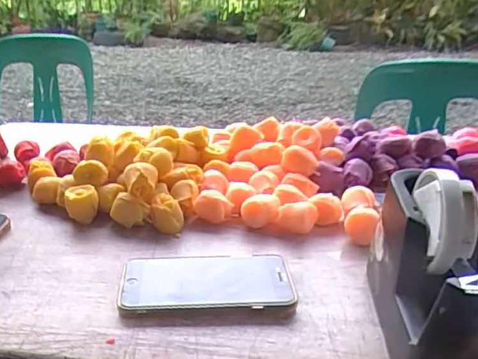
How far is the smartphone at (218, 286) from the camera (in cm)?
46.5
